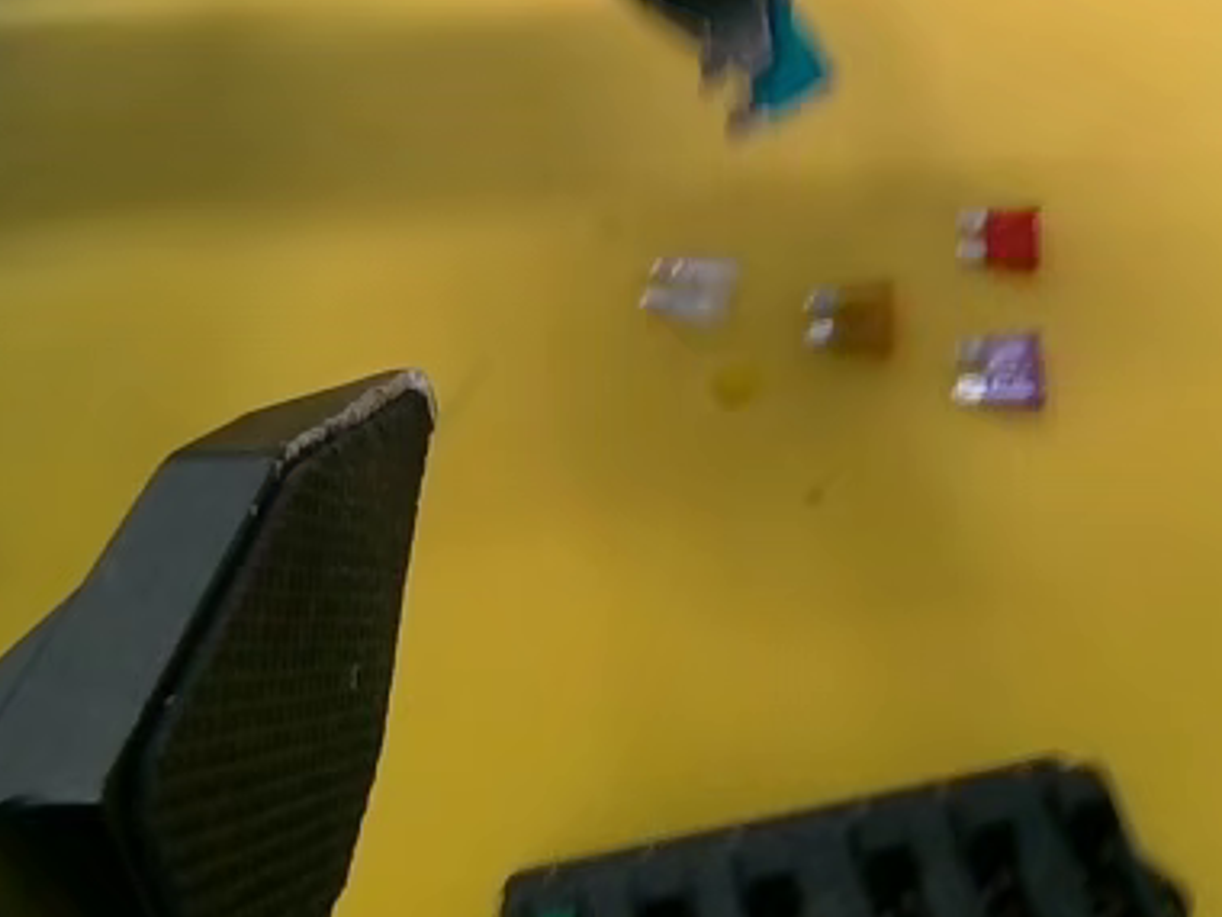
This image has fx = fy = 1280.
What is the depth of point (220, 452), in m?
0.078
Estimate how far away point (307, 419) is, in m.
0.086
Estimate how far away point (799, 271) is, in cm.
28.6
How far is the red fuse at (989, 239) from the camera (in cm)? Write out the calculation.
Real size ≈ 1.8 cm
Endpoints: (959, 239), (1040, 239)
Apparent size = 1040 − 959 = 81 px
Depth = focal length × real size ÷ apparent size = 1280 × 1.8 ÷ 81 = 28.4 cm
